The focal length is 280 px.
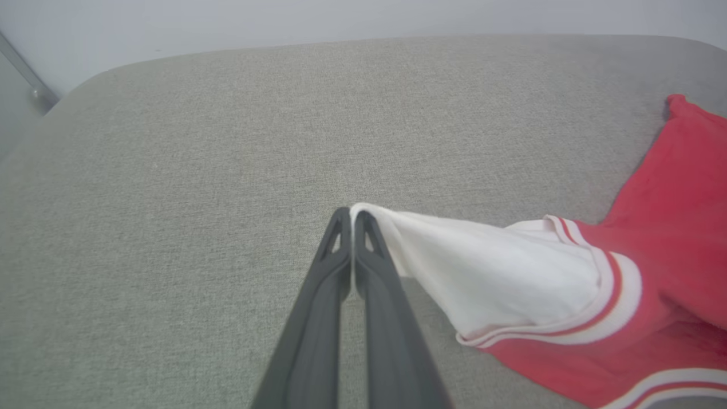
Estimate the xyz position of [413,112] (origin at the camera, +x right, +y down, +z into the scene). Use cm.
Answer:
(5.1, -9.3, 28.1)

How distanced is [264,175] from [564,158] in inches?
10.14

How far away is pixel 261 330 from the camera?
0.169 meters

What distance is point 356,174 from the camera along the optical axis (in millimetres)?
233

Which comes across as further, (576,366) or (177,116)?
(177,116)

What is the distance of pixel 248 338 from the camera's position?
6.53 inches

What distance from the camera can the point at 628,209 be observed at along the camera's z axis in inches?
8.16

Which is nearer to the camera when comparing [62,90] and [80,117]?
[80,117]

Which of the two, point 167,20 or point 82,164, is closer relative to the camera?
point 82,164

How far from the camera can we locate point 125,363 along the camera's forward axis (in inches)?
6.20

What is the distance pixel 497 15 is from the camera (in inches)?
23.62

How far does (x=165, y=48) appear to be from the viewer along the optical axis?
58.6cm

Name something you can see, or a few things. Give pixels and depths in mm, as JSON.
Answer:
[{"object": "garment", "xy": [674, 227], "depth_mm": 195}]

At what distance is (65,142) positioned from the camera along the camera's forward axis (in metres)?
0.277

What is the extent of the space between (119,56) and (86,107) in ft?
1.292

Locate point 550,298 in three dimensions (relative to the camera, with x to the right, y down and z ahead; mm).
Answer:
(72, 36, 108)

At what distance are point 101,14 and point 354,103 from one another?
2.044 ft

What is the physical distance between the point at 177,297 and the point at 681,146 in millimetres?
431
